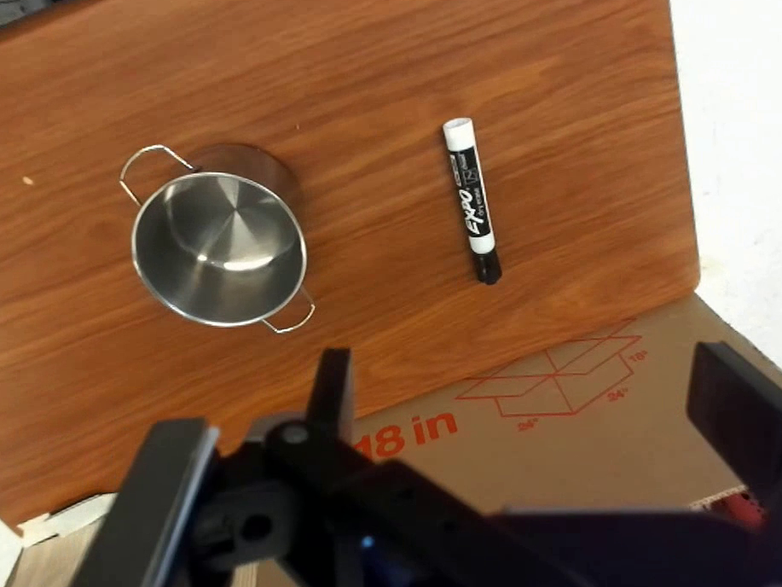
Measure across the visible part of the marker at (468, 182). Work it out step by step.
Real size ≈ 12.2 cm
Endpoints: (456, 118), (487, 284)
Size in the image = √((487 - 456)² + (284 - 118)²) = 169 px
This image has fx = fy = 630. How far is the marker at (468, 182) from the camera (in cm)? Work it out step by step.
Distance from the camera = focal length · real size / size in the image = 630 · 12.2 / 169 = 45.5 cm
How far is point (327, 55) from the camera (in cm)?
37.6
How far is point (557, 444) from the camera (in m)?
0.444
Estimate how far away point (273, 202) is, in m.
0.413
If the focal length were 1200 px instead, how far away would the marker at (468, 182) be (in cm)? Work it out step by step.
Distance from the camera = focal length · real size / size in the image = 1200 · 12.2 / 169 = 86.6 cm
